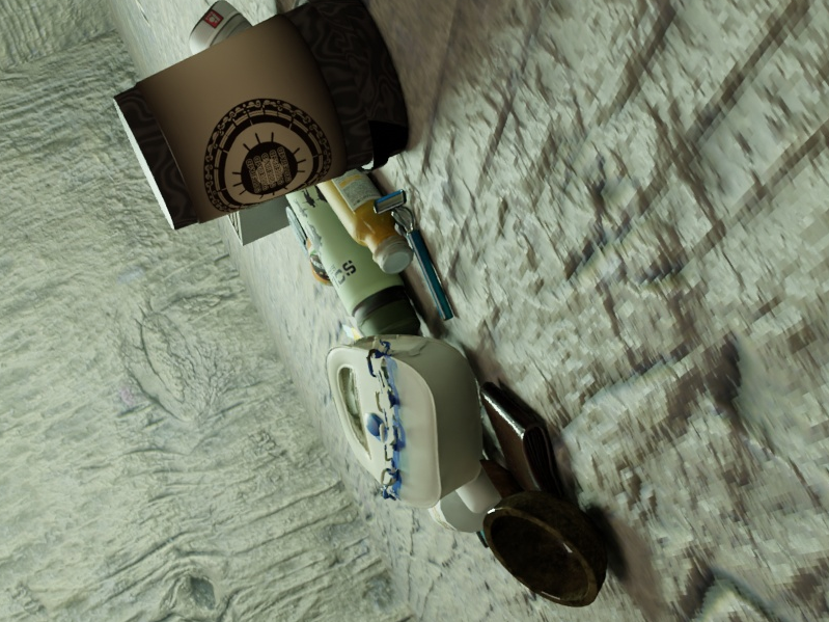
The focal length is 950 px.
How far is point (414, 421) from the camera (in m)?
1.023
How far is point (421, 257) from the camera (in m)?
0.966
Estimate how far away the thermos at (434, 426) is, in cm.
113.4
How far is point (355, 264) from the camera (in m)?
1.102
